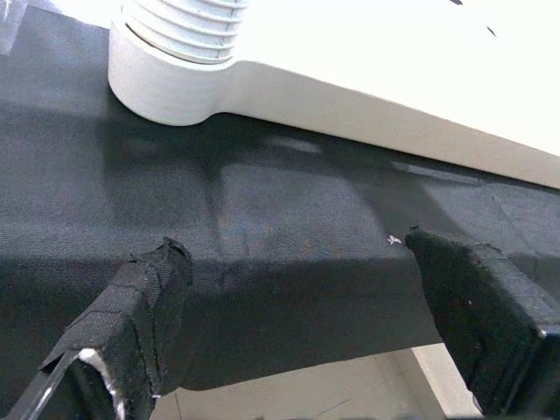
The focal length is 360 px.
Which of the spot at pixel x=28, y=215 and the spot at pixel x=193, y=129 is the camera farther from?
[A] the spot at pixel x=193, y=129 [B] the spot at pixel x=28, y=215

A

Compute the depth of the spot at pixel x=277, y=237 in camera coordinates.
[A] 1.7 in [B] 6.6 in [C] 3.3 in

B

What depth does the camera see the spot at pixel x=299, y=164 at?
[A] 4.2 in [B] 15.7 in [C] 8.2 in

C

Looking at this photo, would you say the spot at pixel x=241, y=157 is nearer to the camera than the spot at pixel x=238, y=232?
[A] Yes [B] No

B

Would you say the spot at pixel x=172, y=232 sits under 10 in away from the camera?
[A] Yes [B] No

A

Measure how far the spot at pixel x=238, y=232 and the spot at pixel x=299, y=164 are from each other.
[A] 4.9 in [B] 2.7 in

B

